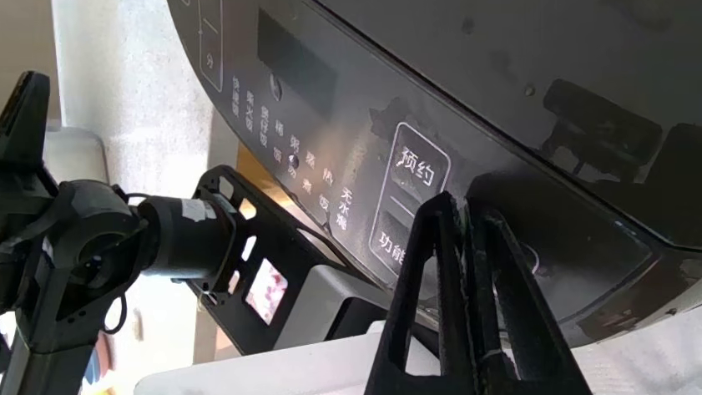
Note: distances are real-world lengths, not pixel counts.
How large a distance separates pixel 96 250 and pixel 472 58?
475 millimetres

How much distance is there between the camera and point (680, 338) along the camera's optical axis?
0.911ft

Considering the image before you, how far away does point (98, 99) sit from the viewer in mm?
953

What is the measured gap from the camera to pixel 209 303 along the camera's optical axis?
2.089ft

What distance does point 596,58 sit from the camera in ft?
0.306

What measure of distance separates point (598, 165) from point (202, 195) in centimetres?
58.4

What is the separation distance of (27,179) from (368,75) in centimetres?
40.9

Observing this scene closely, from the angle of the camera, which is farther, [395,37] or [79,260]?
[79,260]

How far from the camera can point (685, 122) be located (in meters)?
0.084

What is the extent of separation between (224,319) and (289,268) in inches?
5.04

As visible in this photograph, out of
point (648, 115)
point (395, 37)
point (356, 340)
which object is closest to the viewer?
point (648, 115)

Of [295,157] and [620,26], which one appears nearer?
[620,26]

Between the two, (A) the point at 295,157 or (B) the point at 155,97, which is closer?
(A) the point at 295,157

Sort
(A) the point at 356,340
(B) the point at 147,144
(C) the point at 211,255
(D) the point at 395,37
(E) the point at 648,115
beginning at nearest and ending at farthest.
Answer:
(E) the point at 648,115 → (D) the point at 395,37 → (A) the point at 356,340 → (C) the point at 211,255 → (B) the point at 147,144

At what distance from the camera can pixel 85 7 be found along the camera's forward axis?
914 mm

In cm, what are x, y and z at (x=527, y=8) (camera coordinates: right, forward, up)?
(3.4, 10.2, 3.6)

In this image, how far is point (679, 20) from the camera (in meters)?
0.081

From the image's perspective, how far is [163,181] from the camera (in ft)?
2.660

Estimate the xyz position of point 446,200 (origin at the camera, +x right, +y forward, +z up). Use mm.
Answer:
(23, 129, -1)

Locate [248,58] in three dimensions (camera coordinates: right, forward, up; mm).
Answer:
(-34, 193, 47)

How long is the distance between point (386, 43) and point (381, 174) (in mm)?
35

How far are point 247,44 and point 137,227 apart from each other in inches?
15.16

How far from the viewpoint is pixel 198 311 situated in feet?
2.662
